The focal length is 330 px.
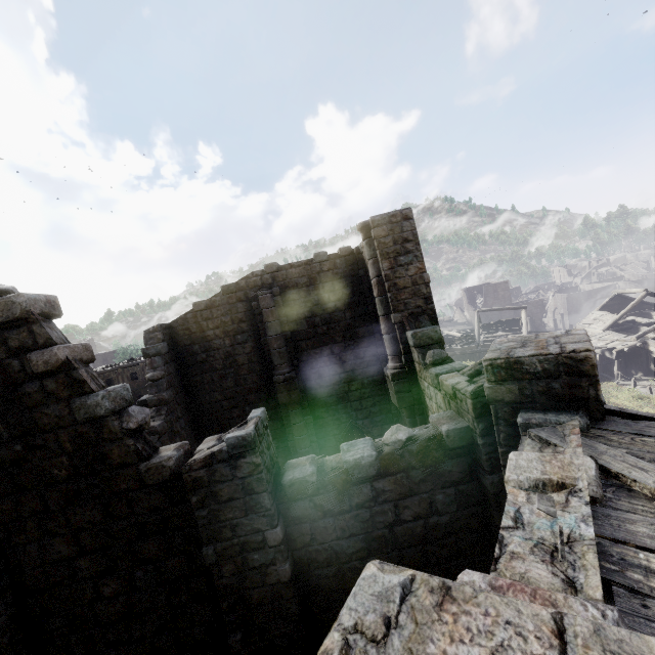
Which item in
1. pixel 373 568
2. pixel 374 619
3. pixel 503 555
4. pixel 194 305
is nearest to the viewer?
pixel 374 619

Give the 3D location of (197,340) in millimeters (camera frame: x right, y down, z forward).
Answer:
(-5989, 587, 15031)

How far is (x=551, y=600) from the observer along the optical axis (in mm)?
1752

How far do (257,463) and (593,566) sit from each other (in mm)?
4497

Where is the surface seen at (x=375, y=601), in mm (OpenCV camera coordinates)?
(228, 1314, 1572)

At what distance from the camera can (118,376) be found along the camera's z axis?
36688 mm

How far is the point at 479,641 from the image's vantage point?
1.30 metres

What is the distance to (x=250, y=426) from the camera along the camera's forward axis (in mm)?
5836

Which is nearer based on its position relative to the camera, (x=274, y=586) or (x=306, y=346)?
(x=274, y=586)

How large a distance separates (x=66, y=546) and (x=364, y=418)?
11.5 metres

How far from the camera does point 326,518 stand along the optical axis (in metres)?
6.00

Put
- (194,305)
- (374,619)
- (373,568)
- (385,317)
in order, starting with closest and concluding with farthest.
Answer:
(374,619) < (373,568) < (385,317) < (194,305)

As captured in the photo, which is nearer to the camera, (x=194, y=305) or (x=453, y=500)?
(x=453, y=500)

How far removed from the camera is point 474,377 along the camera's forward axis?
651cm

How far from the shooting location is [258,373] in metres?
15.2

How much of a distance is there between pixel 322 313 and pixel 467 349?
1009 inches

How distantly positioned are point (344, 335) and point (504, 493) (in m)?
10.2

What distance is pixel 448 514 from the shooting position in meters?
6.00

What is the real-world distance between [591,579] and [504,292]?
201ft

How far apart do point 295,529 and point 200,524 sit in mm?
1678

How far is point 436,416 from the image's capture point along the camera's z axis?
6.45 m

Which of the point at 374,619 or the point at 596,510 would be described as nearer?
the point at 374,619

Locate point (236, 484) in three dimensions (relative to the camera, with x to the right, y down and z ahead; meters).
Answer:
(-1.53, 2.65, 5.53)
